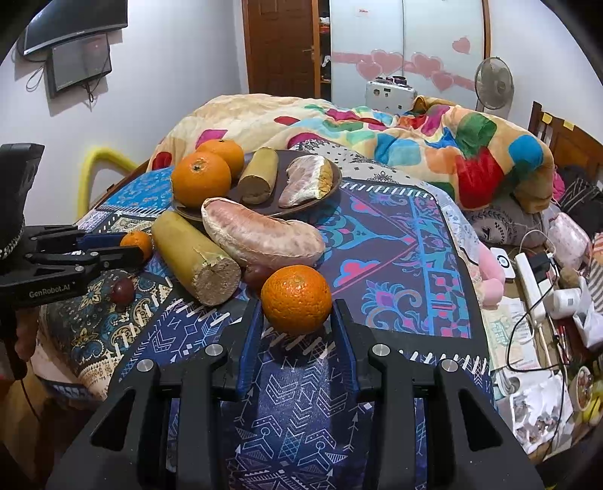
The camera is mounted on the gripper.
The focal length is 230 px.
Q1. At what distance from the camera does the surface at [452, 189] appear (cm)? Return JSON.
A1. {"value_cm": 42.4}

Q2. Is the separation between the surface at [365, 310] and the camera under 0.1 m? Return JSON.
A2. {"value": false}

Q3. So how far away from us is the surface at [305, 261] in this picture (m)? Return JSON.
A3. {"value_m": 0.163}

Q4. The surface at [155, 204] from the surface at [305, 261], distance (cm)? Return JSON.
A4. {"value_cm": 23.5}

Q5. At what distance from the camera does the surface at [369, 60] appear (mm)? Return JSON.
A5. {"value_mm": 1379}

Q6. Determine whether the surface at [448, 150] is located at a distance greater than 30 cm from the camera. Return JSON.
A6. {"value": true}

